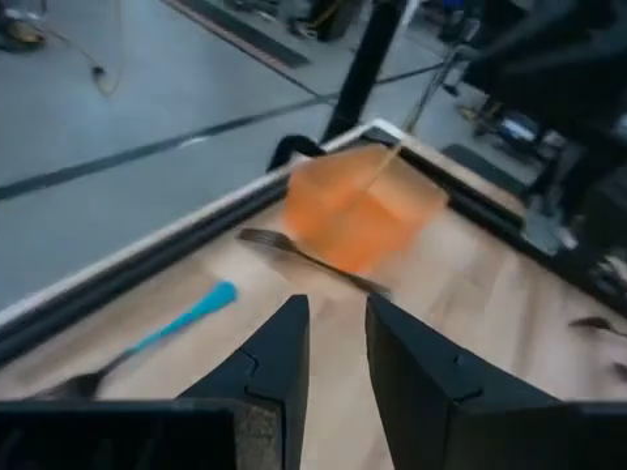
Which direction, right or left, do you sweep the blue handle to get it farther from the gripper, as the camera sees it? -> Left.
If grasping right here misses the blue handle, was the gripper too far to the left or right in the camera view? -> Right.
